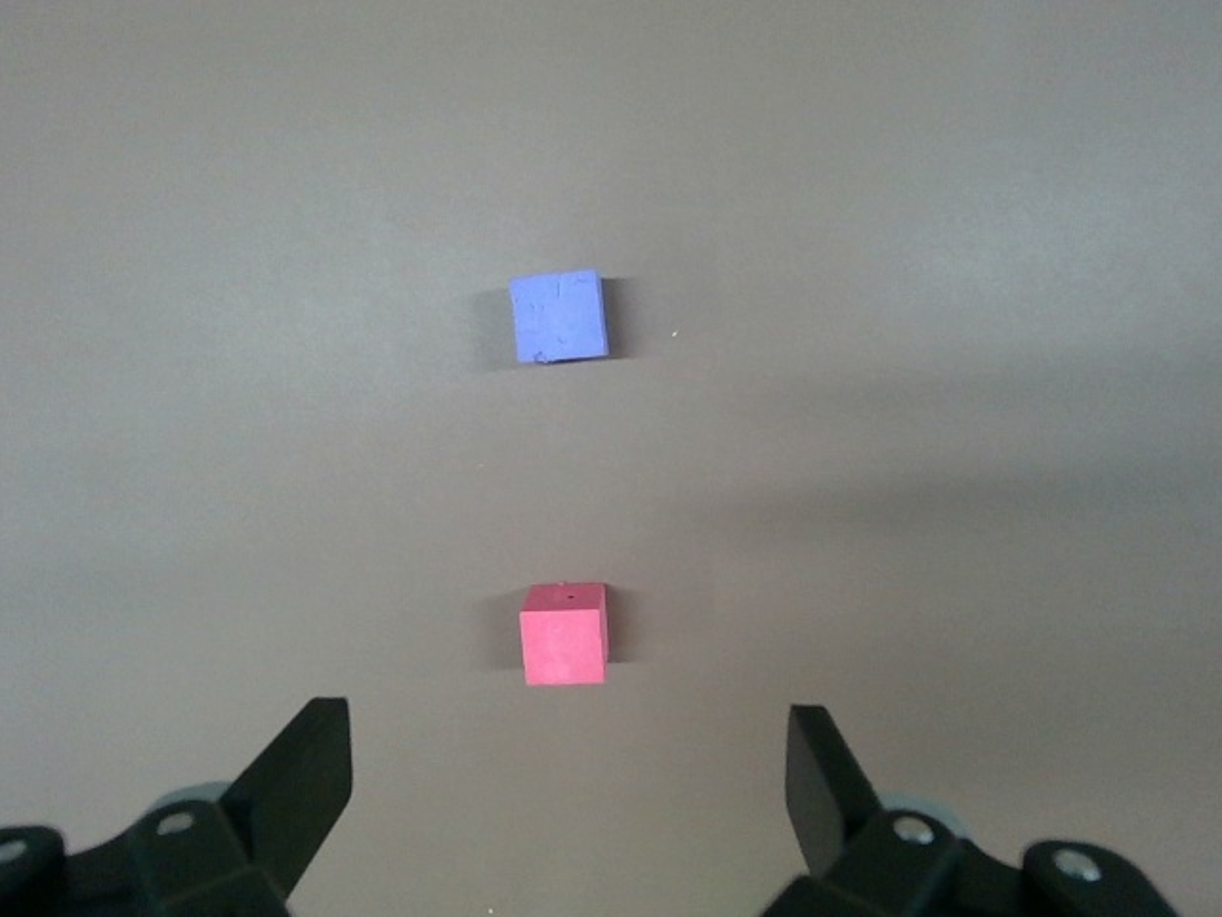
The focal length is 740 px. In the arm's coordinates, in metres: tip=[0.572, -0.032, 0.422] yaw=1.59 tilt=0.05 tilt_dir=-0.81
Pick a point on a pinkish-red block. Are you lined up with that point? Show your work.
Pinkish-red block: at (562, 616)
Where the gripper would land: (625, 477)
Gap right in the picture ≈ -0.047 m
Gap up in the picture ≈ -0.095 m
Picture right, in the arm's axes = (cos(yaw), sin(yaw)) = (cos(1.59), sin(1.59)) = (-0.019, 1.000)
Picture up, in the arm's axes = (-sin(yaw), cos(yaw)) = (-1.000, -0.019)
Move = gap right * picture right + gap up * picture up = -0.047 * (-0.019, 1.000) + (-0.095) * (-1.000, -0.019) = (0.096, -0.045) m
Goal = tip + move = (0.572, -0.032) + (0.096, -0.045) = (0.668, -0.077) m
Distance to move = sqrt(0.096^2 + (-0.045)^2) = 0.106 m
Lined up (within 0.02 m)? 0.106 >= 0.02, so no
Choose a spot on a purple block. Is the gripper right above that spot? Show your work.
Purple block: at (558, 306)
Where the gripper would land: (625, 477)
Gap right in the picture ≈ -0.042 m
Gap up in the picture ≈ 0.130 m
Picture right, in the arm's axes = (cos(yaw), sin(yaw)) = (cos(1.59), sin(1.59)) = (-0.019, 1.000)
Picture up, in the arm's axes = (-sin(yaw), cos(yaw)) = (-1.000, -0.019)
Move = gap right * picture right + gap up * picture up = -0.042 * (-0.019, 1.000) + 0.130 * (-1.000, -0.019) = (-0.129, -0.044) m
Goal = tip + move = (0.572, -0.032) + (-0.129, -0.044) = (0.443, -0.076) m
Distance to move = sqrt((-0.129)^2 + (-0.044)^2) = 0.136 m
Lined up (within 0.02 m)? 0.136 >= 0.02, so no
